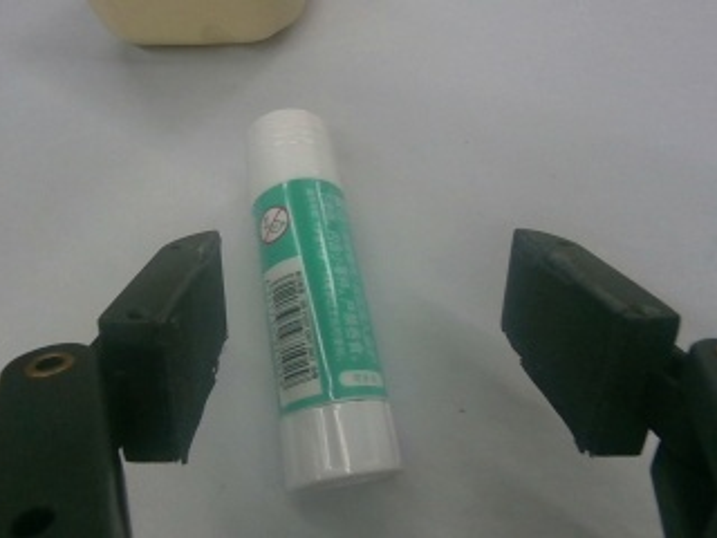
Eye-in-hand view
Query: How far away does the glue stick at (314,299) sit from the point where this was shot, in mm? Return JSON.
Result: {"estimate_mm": 106}
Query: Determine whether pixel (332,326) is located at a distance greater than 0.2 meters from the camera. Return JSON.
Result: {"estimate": false}
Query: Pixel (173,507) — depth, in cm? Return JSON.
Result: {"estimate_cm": 11.2}
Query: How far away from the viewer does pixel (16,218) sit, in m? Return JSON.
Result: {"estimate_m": 0.155}
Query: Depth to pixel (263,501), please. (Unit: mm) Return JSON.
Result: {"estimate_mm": 112}
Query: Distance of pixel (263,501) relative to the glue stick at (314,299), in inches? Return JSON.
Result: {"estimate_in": 1.9}
